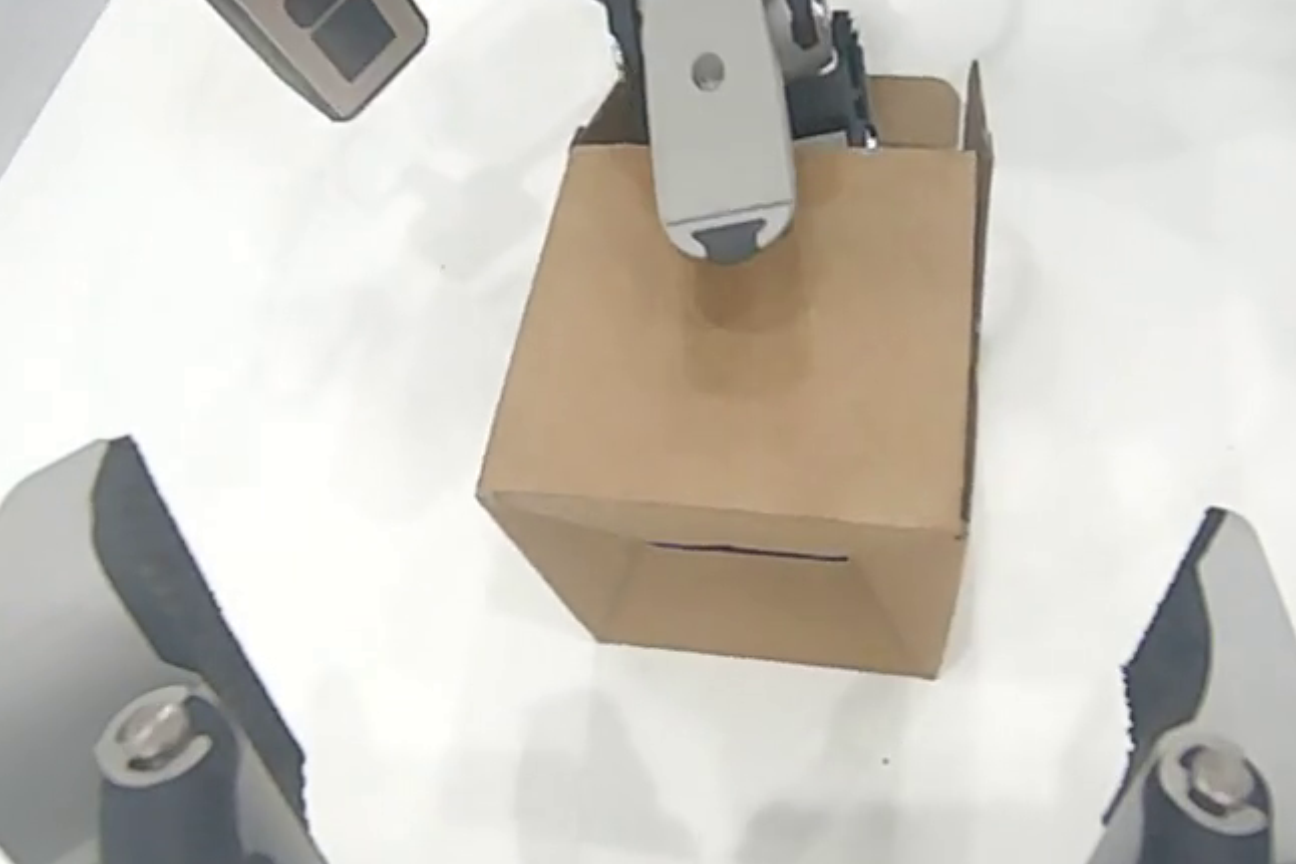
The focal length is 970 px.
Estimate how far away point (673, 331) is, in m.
0.177
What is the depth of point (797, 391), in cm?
16.8
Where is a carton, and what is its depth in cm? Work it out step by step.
Pixel: (765, 363)
Endpoints: (518, 333), (977, 376)
Span in the image = sqrt((977 - 518)^2 + (376 - 333)^2) = 461 px
Real span: about 8.4 cm
Depth = focal length * real span / span in the image = 970 * 8.4 / 461 = 17.7 cm
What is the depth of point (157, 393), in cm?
28.8
